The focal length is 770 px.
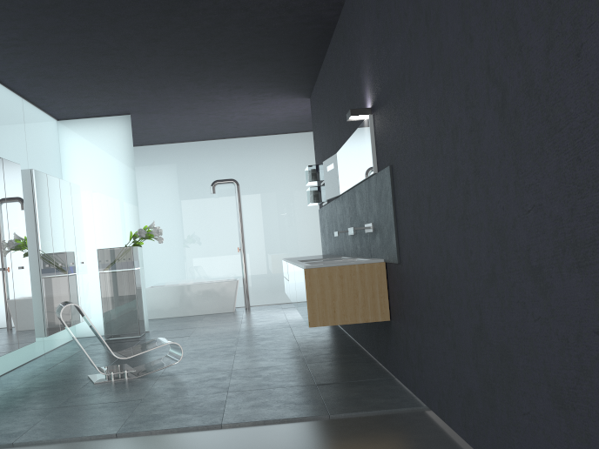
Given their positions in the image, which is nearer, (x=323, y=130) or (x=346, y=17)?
(x=346, y=17)

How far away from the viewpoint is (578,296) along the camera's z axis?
9.39 ft

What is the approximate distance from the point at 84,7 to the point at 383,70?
3172 mm

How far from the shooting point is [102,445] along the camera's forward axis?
5.35m

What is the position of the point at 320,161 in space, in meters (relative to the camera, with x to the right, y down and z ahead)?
(0.34, -1.01, 12.44)

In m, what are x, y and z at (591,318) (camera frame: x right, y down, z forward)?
(1.03, 0.33, 2.77)

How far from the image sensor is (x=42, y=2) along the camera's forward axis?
7314 millimetres

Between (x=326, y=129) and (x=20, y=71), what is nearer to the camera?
(x=20, y=71)

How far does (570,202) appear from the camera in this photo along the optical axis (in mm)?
2870

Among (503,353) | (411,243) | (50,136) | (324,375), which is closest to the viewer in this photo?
(503,353)

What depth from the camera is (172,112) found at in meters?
13.6

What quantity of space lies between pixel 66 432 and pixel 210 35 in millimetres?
5002

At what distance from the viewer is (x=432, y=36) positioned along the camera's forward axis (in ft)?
15.4

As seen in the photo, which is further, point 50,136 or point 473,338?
point 50,136

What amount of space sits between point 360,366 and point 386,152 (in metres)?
2.38

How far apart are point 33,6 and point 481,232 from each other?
5335 mm

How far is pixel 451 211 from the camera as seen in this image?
4570 millimetres

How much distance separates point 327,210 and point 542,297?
28.1 feet

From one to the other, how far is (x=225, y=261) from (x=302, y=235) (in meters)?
1.82

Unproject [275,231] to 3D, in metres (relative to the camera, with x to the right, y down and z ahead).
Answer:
(-0.54, 0.17, 17.21)

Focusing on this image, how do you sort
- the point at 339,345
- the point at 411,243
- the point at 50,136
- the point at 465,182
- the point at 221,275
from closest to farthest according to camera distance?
the point at 465,182 < the point at 411,243 < the point at 339,345 < the point at 50,136 < the point at 221,275

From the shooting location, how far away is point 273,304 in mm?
17038

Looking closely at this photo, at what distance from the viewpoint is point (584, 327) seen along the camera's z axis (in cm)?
283
